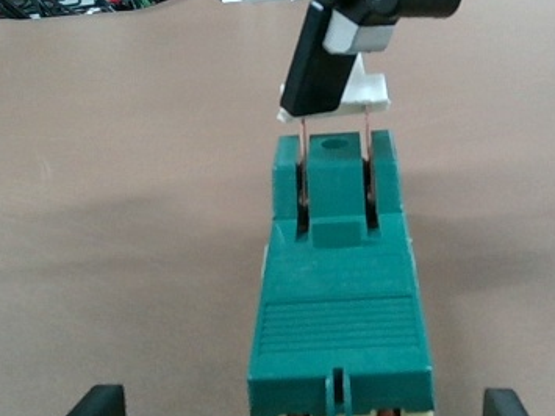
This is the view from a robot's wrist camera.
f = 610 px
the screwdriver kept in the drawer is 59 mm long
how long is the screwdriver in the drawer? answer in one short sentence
the screwdriver is 59 mm long.

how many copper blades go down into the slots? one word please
two

I need to know which of the point at (233, 305) and the point at (421, 102) is farther from the camera.
the point at (421, 102)

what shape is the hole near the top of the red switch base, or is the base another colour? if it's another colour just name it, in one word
green

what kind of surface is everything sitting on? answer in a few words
a plain tan surface

